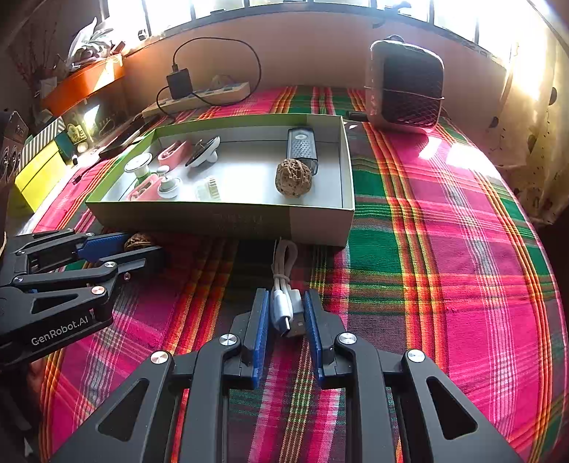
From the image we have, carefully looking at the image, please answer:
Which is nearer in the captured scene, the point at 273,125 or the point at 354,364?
the point at 354,364

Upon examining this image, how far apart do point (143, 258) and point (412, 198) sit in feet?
0.73

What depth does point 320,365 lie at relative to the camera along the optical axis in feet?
0.23

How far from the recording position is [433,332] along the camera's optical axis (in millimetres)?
105

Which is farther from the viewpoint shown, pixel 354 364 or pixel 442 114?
pixel 442 114

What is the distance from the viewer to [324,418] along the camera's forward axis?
83 millimetres

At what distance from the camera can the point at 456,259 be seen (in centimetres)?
13.6

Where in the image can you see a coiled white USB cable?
[284, 272]

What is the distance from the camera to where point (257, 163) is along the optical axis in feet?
0.72

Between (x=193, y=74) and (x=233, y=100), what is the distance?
0.20 meters

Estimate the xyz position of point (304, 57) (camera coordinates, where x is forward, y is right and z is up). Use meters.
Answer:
(0.398, 0.045, 0.393)

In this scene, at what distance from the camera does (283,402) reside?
0.299 ft

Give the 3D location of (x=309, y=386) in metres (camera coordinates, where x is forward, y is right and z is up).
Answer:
(0.096, 0.013, -0.079)

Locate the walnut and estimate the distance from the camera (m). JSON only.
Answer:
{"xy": [139, 240], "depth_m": 0.138}

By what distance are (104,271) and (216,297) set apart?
0.07 m

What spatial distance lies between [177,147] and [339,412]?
299 millimetres

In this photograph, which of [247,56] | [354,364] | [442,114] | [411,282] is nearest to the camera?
[354,364]

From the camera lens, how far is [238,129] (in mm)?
243

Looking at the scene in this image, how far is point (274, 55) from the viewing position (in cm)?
40.1
